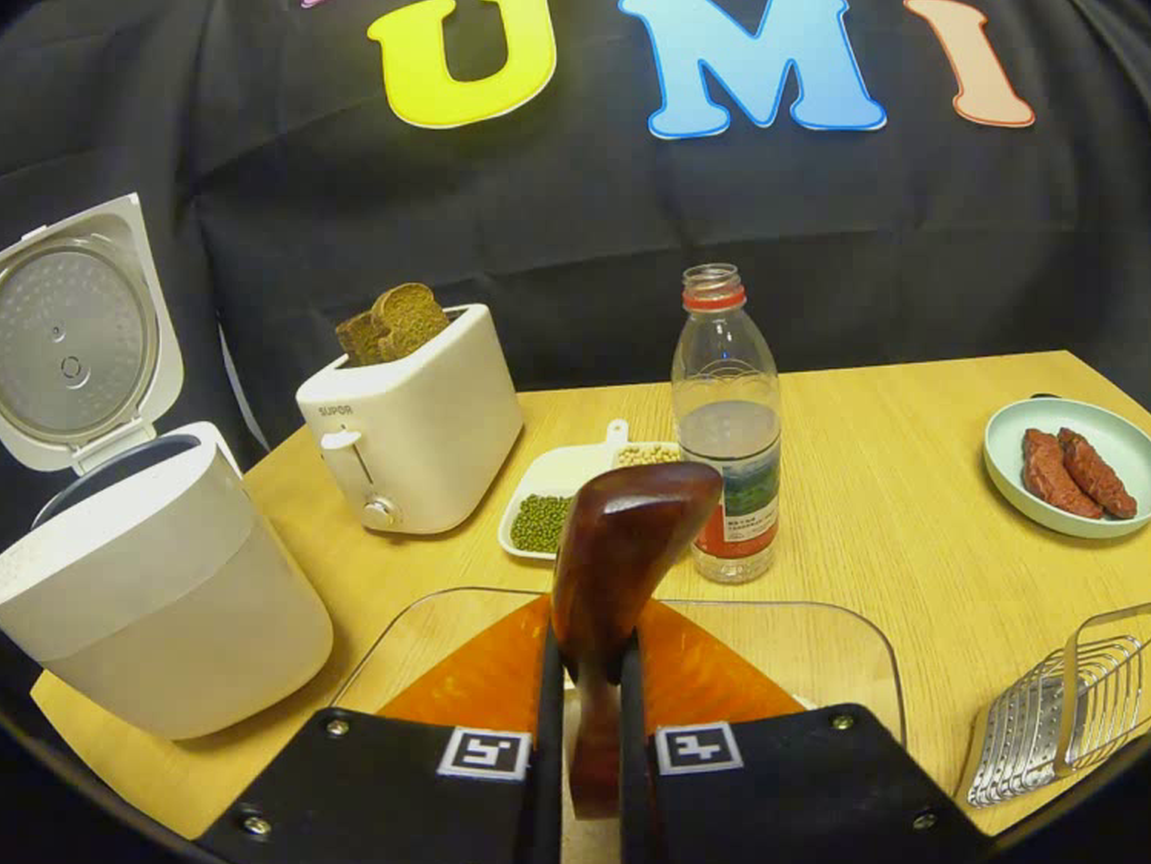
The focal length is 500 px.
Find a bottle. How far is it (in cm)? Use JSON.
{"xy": [723, 366], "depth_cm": 24.4}
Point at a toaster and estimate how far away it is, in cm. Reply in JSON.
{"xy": [415, 420], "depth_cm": 36.3}
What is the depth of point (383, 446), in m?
0.358
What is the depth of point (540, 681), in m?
0.092
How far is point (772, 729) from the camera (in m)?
0.062
